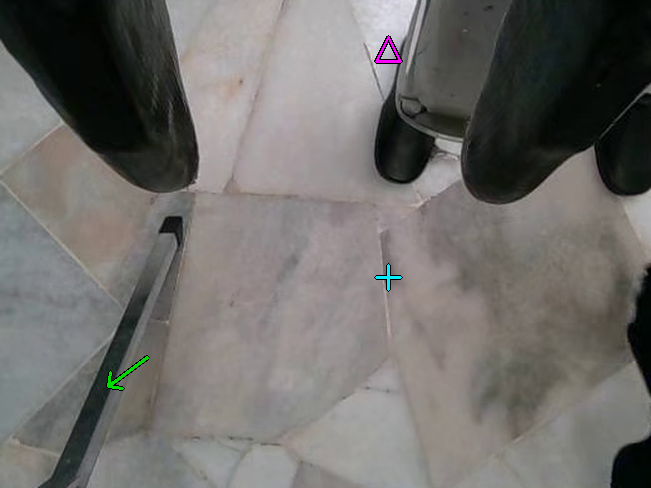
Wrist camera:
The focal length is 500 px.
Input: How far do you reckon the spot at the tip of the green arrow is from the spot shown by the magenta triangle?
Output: Close to 49.9 cm.
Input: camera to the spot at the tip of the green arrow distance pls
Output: Somewhere near 44.0 cm.
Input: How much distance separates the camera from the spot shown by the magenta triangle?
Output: Estimated at 63.0 cm.
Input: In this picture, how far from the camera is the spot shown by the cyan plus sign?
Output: Its depth is about 63.0 cm.
